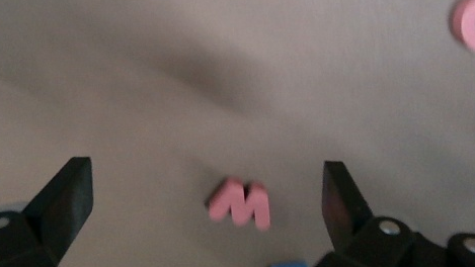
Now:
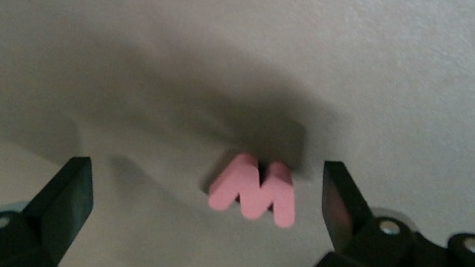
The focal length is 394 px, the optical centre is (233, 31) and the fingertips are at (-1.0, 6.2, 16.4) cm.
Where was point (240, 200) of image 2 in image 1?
[231, 211]
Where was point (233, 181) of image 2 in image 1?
[226, 197]
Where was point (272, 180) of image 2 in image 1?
[254, 194]
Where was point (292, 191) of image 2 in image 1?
[267, 202]
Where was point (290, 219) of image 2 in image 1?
[267, 224]
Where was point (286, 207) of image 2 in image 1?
[263, 215]
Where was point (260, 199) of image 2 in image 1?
[245, 209]
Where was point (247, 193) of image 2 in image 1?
[236, 205]
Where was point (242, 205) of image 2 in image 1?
[232, 215]
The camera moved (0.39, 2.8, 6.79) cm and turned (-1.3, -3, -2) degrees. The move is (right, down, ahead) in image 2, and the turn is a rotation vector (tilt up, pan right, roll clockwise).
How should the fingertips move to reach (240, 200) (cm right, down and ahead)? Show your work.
Match in image 1: (231, 211)
Lens distortion: small
Corrected for the turn = (231, 211) rotated by (1.3, 3, 2) degrees = (245, 201)
Parallax in x = 245 - 240 = 5 px, too small to triangulate
Depth ≈ 15.2 cm
Right of the camera = (x - centre x) · depth / focal length = (240 - 233) · 15.2 / 394 = 0.3 cm
Down from the camera = (y - centre y) · depth / focal length = (200 - 31) · 15.2 / 394 = 6.5 cm
Offset = (right, down, depth) - fingertips = (0.3, 6.5, 15.2) - (-1.0, 6.2, 16.4) = (1.3, 0.3, -1.2) cm
Would closing now pinch that exact spot? yes
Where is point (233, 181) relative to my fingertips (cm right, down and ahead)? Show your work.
Match in image 1: (226, 197)
Lens distortion: small
Corrected for the turn = (226, 197) rotated by (1.3, 3, 2) degrees = (241, 187)
Parallax in x = 241 - 233 = 8 px, too small to triangulate
Depth ≈ 15.0 cm
Right of the camera = (x - centre x) · depth / focal length = (233 - 233) · 15.0 / 394 = 0.0 cm
Down from the camera = (y - centre y) · depth / focal length = (181 - 31) · 15.0 / 394 = 5.7 cm
Offset = (right, down, depth) - fingertips = (0.0, 5.7, 15.0) - (-1.0, 6.2, 16.4) = (1.0, -0.5, -1.4) cm
Would closing now pinch that exact spot? yes
